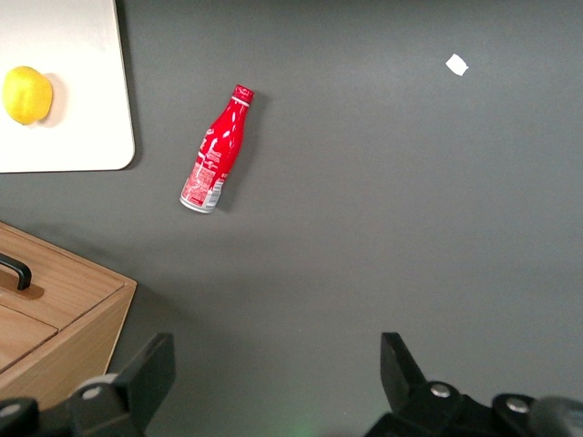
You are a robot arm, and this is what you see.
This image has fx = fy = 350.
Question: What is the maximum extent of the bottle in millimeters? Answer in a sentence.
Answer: It comes to about 185 mm.

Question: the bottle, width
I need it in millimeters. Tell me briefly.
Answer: Around 51 mm, I'd say.

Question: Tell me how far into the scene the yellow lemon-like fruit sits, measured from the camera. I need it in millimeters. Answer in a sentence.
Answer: I'd estimate 485 mm.

